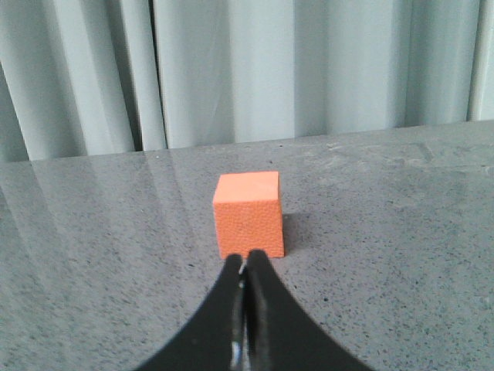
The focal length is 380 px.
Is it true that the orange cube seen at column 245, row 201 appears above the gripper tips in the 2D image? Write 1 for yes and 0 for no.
1.
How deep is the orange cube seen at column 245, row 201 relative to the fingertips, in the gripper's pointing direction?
7.9 in.
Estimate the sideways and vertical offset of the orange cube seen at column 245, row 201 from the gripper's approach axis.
Left 0.1 in and down 2.5 in.
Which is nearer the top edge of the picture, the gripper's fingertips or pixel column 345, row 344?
The gripper's fingertips.
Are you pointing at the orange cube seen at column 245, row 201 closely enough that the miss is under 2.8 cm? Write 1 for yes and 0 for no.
0
